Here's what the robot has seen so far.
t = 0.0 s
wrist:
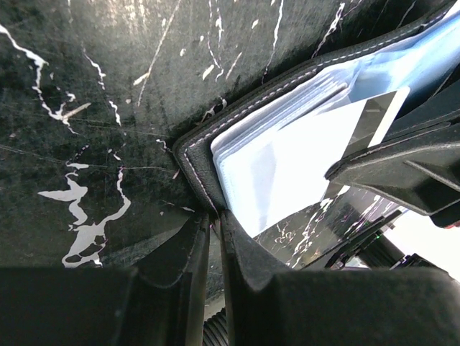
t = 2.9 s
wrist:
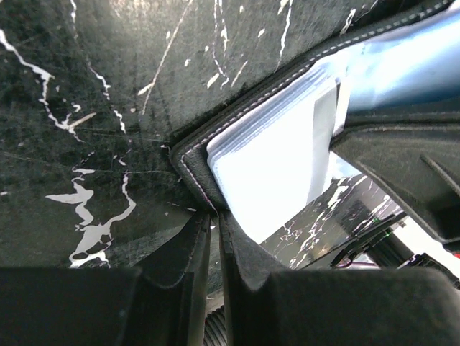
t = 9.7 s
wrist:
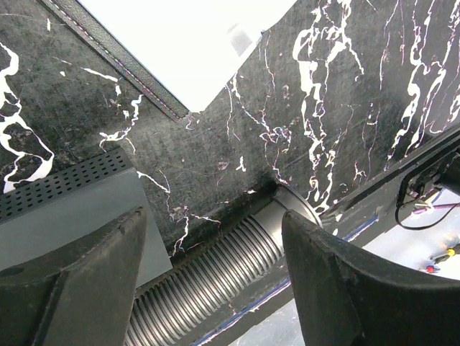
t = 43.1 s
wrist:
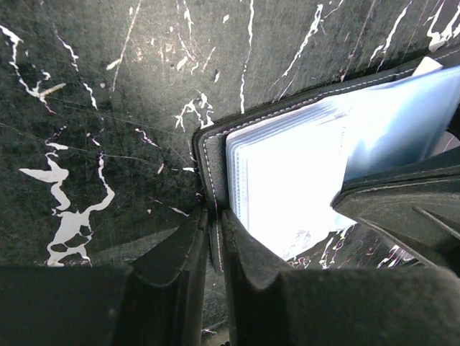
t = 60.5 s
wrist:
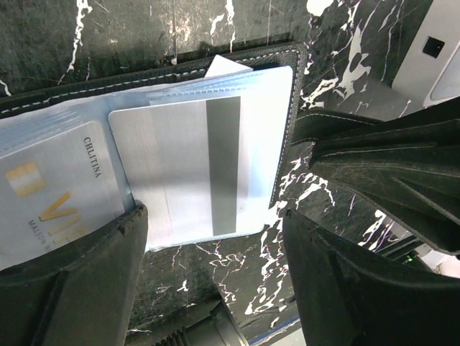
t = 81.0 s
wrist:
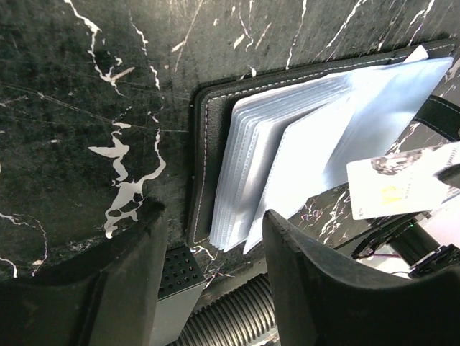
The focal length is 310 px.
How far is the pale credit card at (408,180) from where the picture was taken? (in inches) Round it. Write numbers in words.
Seven inches.
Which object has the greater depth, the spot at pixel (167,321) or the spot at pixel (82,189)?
The spot at pixel (167,321).
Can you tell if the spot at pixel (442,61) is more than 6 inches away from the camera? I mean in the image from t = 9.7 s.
Yes.
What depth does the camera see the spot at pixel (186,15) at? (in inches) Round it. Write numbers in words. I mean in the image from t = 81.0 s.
Three inches.
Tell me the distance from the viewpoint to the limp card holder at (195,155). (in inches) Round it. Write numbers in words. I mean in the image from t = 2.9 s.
Four inches.
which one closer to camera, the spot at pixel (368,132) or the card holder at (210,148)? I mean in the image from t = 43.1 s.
The card holder at (210,148).
